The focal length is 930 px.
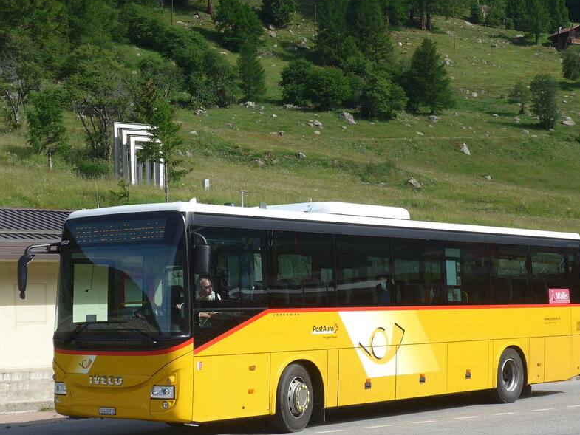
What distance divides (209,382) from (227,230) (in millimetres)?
1998

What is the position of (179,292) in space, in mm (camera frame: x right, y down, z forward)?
(-1379, 935, 11664)

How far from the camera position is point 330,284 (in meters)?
13.7

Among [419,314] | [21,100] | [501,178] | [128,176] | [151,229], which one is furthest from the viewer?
[501,178]

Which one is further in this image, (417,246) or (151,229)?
(417,246)

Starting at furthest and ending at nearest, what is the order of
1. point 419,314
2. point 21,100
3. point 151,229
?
point 21,100 → point 419,314 → point 151,229

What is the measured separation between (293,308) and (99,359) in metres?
2.78

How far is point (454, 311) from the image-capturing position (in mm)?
15846

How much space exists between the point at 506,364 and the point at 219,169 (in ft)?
147

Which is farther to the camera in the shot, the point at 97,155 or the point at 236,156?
the point at 236,156

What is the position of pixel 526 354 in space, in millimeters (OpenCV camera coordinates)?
(4488, 2595, 17511)

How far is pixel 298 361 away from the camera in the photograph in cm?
1321

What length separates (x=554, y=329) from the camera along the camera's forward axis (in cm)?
1821

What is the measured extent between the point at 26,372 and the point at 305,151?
5694cm

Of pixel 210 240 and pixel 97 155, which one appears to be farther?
pixel 97 155

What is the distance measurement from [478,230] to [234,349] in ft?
20.5

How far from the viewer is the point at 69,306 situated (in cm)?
1240

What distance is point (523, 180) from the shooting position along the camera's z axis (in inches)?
3014

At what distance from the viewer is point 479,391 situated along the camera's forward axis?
18.4m

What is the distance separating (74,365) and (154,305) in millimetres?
1453

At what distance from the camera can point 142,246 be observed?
11.9 m

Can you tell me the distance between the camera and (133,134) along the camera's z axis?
48925 millimetres

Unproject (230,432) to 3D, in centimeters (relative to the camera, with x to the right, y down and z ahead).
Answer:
(-87, 311, 1347)
